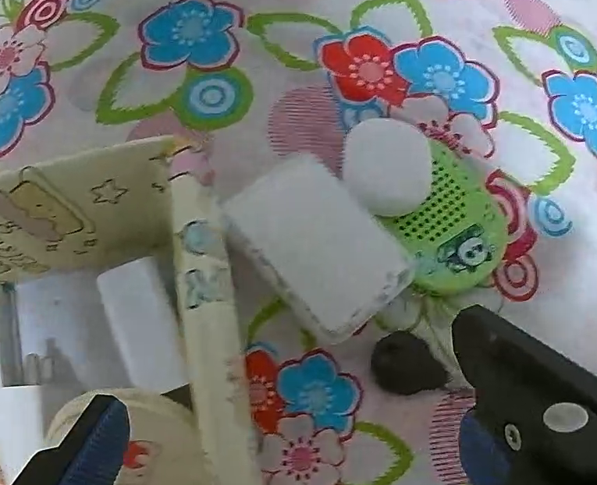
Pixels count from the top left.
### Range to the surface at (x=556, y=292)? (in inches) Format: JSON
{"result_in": 9.7}

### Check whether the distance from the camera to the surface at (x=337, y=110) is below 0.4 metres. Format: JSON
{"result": true}

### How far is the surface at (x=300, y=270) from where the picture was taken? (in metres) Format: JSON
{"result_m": 0.216}

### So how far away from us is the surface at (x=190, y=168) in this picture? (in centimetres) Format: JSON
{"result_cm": 15.8}

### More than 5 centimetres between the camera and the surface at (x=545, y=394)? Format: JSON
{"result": true}

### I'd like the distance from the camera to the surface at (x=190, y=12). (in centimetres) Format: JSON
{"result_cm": 31.2}

